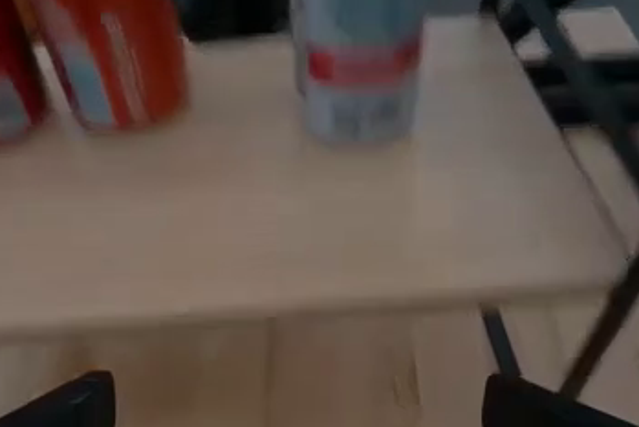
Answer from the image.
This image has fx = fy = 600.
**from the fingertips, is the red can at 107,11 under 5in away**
No.

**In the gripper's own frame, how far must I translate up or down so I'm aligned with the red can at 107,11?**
Up by 3.3in.

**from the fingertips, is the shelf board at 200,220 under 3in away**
No.

